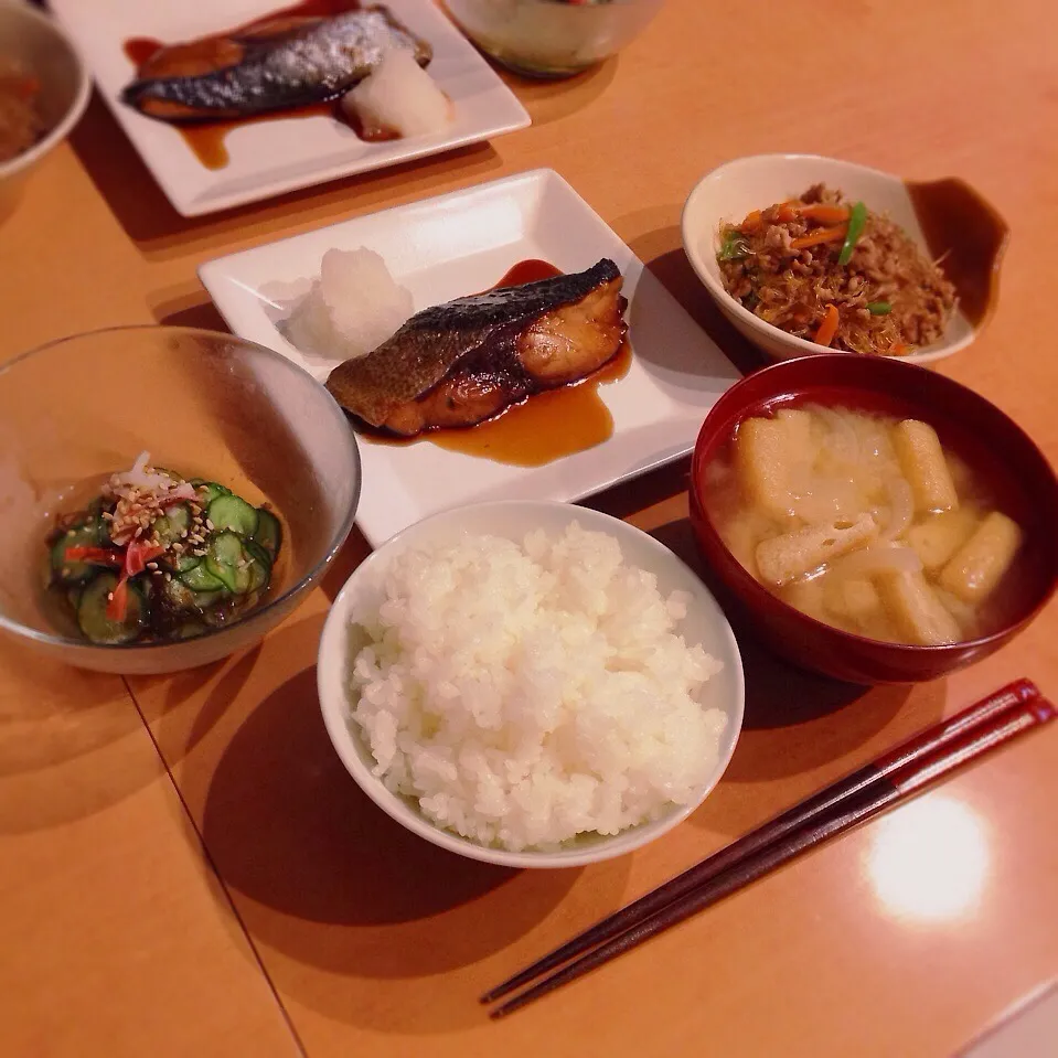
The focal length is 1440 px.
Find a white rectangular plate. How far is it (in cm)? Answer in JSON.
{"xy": [468, 266], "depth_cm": 59.5}
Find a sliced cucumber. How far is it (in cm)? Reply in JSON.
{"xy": [99, 617], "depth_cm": 43.3}
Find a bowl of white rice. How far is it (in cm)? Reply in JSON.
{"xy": [530, 682], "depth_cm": 40.4}
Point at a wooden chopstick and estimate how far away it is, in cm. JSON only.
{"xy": [791, 834], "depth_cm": 44.4}
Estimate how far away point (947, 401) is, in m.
0.499
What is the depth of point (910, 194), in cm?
61.2
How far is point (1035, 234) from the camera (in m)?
0.671
